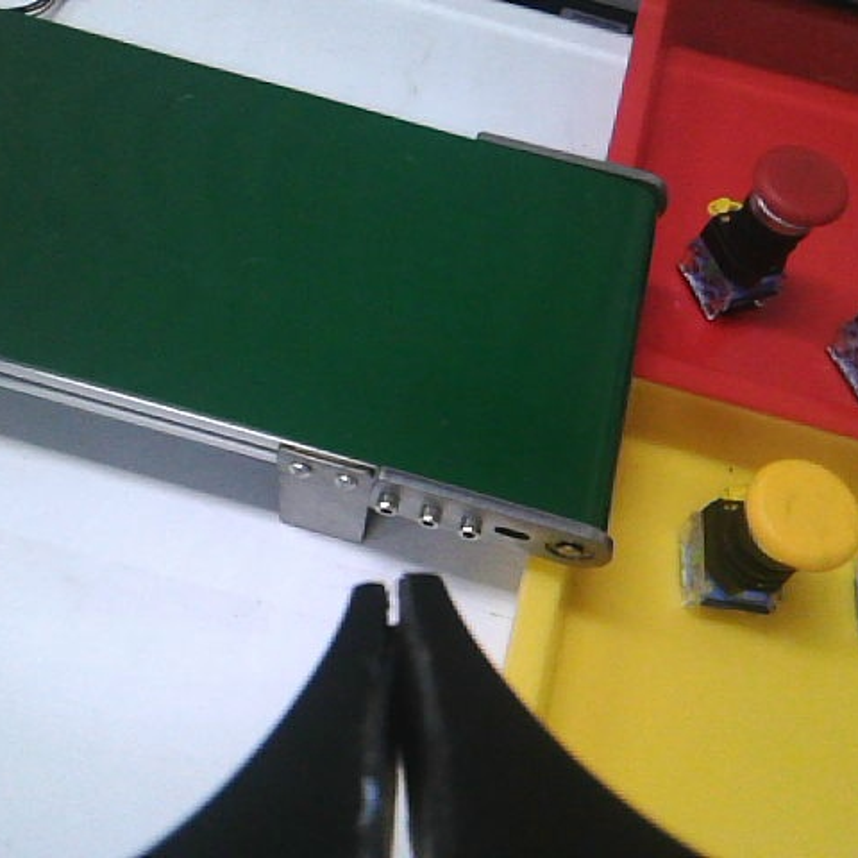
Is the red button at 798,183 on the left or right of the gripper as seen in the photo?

right

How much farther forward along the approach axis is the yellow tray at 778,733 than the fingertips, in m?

0.165 m

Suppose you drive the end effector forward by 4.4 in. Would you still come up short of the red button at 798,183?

yes

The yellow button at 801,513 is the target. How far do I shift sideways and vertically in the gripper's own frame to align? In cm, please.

right 12.8 cm; down 6.1 cm

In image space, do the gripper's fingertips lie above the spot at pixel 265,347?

no

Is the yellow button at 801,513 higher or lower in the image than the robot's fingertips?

higher

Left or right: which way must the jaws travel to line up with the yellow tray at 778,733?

right

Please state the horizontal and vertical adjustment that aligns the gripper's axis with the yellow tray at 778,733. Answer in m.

right 0.138 m; down 0.154 m

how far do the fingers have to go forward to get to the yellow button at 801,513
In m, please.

0.158 m

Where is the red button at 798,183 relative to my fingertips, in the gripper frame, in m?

right 0.154 m; up 0.032 m; forward 0.256 m

